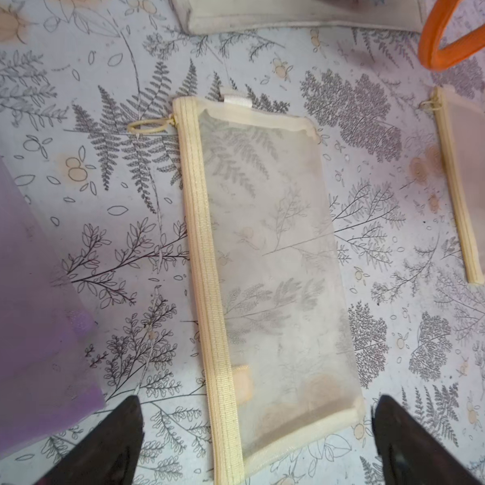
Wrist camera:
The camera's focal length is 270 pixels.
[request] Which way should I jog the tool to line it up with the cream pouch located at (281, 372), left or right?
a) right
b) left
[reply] a
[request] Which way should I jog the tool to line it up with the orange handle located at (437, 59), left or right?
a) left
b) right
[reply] b
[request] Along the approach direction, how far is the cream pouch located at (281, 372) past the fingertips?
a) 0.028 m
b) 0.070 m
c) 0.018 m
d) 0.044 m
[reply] b
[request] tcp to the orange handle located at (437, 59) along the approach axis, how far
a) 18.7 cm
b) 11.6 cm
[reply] a
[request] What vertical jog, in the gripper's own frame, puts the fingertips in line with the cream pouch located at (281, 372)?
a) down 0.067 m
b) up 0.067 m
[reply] a
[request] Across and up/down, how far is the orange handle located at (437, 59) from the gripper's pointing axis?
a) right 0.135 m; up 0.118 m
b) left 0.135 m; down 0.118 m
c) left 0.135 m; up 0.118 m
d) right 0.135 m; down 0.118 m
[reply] a
